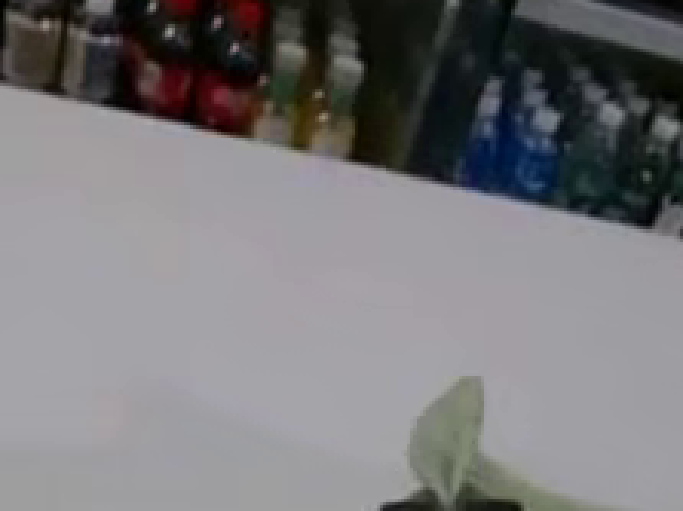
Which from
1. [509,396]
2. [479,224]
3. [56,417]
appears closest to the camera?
[56,417]

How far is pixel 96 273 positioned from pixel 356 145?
0.972 m

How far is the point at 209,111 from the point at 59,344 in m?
0.921

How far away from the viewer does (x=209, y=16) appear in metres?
1.195

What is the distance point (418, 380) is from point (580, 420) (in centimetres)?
6.3

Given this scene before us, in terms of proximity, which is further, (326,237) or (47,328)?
(326,237)

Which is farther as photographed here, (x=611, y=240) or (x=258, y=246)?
(x=611, y=240)

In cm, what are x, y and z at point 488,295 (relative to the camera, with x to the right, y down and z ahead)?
(6.0, 1.6, 41.0)

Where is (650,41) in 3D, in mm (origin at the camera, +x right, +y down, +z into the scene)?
(375, -259, 1209)

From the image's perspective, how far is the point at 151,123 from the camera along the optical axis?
0.432m

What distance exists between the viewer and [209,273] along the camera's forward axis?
36.6 centimetres

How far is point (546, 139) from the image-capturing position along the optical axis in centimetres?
128.6

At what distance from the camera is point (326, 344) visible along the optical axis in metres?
0.354

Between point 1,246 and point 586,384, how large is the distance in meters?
0.217

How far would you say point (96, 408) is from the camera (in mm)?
295

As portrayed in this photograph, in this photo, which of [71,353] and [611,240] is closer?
[71,353]

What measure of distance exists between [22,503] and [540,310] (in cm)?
22.8

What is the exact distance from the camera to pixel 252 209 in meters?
0.407

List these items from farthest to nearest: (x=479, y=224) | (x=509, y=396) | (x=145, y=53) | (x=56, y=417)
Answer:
(x=145, y=53), (x=479, y=224), (x=509, y=396), (x=56, y=417)

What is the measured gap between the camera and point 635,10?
1189mm

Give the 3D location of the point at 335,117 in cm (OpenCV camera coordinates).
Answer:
(-0.6, -16.7, 124.0)

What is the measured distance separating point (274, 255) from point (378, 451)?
100 mm

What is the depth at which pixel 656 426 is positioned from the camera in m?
0.374
